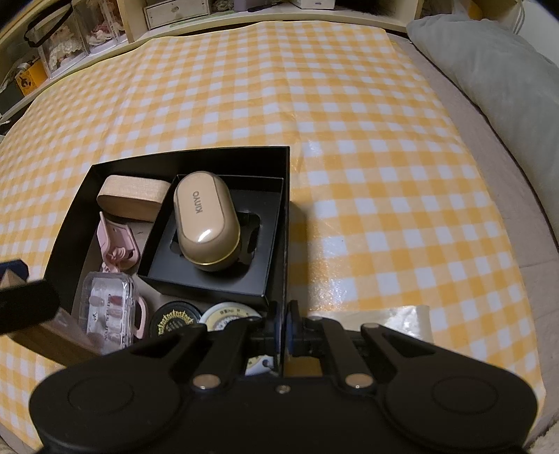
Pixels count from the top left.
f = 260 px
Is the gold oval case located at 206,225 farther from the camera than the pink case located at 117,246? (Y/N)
N
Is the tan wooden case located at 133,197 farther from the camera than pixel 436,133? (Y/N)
N
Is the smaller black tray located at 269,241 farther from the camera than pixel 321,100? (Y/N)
N
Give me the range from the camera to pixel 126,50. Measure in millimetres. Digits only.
403
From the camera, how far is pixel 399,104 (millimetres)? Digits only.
309
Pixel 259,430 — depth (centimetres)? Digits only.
3.9
